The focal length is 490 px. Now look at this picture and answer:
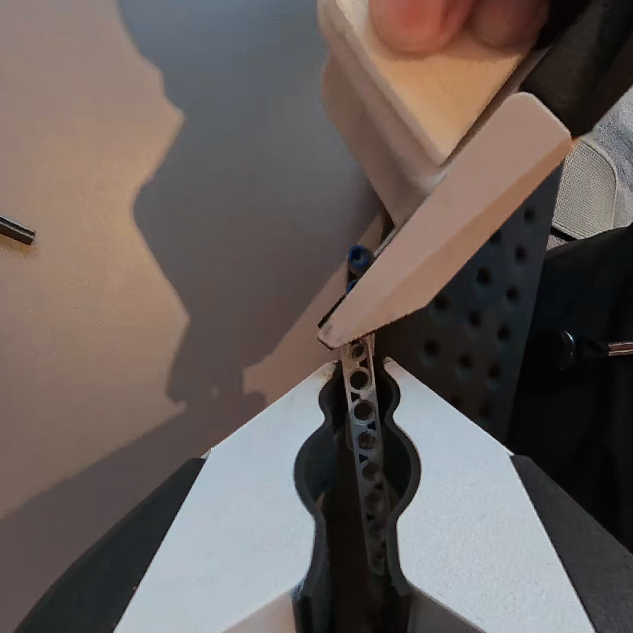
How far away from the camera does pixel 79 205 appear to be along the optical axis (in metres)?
0.18

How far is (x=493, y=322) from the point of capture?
0.24m

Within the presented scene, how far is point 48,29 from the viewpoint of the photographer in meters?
0.18

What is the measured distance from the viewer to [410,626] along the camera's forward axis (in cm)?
6.3

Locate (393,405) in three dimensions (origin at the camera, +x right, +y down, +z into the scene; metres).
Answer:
(0.019, 0.022, 0.112)

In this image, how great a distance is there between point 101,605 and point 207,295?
14.1cm

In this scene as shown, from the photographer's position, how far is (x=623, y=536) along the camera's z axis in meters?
0.25

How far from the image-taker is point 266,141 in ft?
0.71

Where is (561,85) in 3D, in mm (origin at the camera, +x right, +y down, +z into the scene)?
(45, -41, 95)

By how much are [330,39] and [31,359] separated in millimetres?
131

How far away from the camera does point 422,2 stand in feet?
0.33

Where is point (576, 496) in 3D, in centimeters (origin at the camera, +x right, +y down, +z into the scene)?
(16.4, 11.3, 27.5)

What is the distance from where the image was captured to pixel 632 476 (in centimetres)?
25.6

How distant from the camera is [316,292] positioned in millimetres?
221
